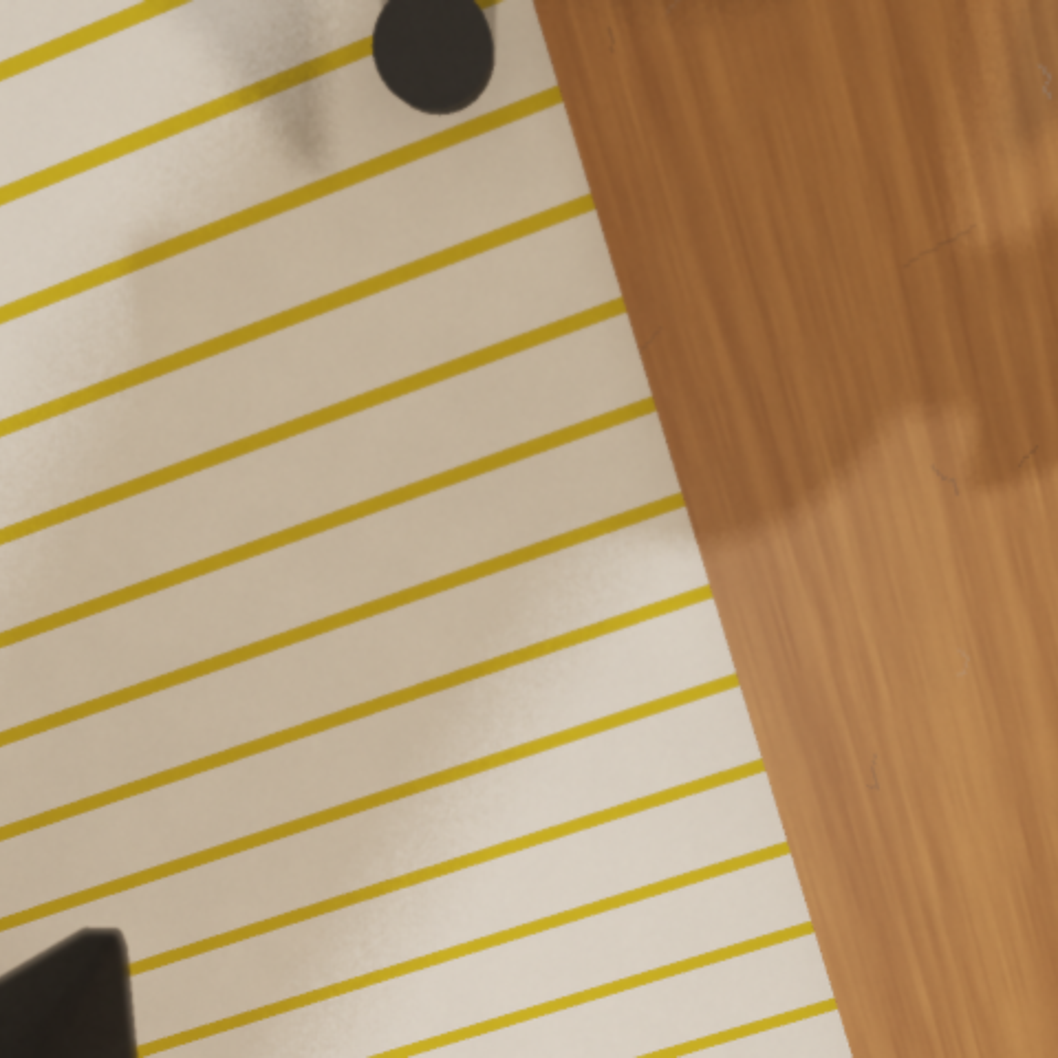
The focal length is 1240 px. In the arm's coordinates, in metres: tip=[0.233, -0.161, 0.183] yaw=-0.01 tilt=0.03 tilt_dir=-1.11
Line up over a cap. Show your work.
Cap: at (433, 54)
Where the gripper would land: (610, 593)
Offset right in the picture ≈ -0.027 m
Offset up in the picture ≈ 0.087 m
Picture right, in the arm's axes = (cos(yaw), sin(yaw)) = (cos(-0.01), sin(-0.01)) = (1.000, -0.010)
Picture up, in the arm's axes = (-sin(yaw), cos(yaw)) = (0.010, 1.000)
Move = offset right × picture right + offset up × picture up = -0.027 × (1.000, -0.010) + 0.087 × (0.010, 1.000) = (-0.026, 0.087) m
Target = tip + move = (0.233, -0.161) + (-0.026, 0.087) = (0.207, -0.074) m
Length of the move = √((-0.026)² + 0.087²) = 0.091 m
Lined up to begin with (within 0.02 m)? 0.091 ≥ 0.02, so no
